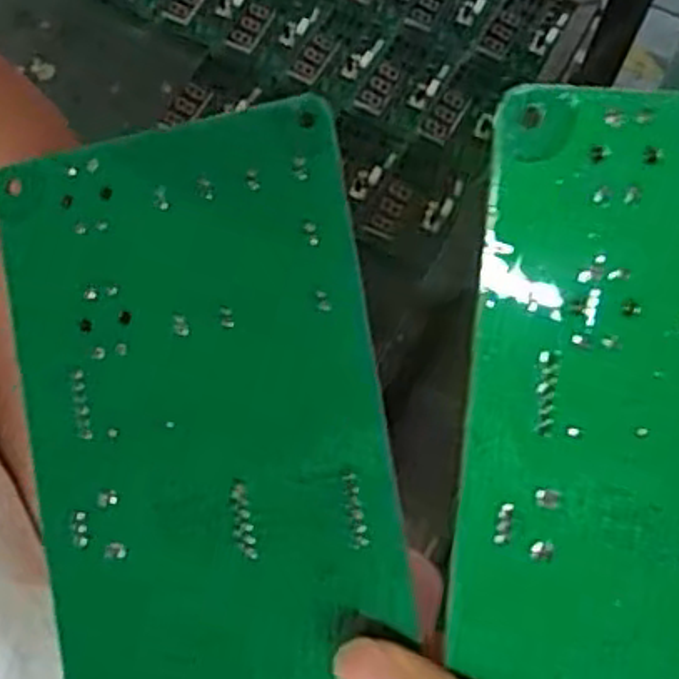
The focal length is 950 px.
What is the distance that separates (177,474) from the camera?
0.194 m

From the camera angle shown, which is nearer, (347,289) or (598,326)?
(598,326)

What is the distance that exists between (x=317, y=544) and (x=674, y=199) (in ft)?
0.302

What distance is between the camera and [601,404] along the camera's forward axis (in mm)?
167

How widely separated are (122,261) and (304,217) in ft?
0.132

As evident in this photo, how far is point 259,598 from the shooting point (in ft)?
0.624

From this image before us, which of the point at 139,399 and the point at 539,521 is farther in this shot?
the point at 139,399

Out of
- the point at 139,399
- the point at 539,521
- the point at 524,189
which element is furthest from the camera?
the point at 139,399

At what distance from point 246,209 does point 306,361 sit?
0.107ft

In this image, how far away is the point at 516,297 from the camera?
161 mm

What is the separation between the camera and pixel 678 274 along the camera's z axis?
161mm

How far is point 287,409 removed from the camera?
0.188 meters

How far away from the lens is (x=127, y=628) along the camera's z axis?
198 mm

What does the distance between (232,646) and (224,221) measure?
84 mm

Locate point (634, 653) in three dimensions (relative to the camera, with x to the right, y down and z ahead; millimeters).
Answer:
(55, 58, 183)

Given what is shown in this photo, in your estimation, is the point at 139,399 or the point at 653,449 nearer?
the point at 653,449

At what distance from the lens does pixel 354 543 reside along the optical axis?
0.185m

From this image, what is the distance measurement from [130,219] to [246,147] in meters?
0.029

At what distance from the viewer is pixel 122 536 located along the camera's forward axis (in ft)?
0.648

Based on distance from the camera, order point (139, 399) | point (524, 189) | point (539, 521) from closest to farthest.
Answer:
point (524, 189)
point (539, 521)
point (139, 399)

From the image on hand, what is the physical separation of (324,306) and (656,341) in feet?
0.202

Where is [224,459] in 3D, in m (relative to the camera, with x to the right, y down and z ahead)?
(-0.023, 0.024, 0.192)

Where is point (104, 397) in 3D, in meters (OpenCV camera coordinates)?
(-0.048, 0.012, 0.197)
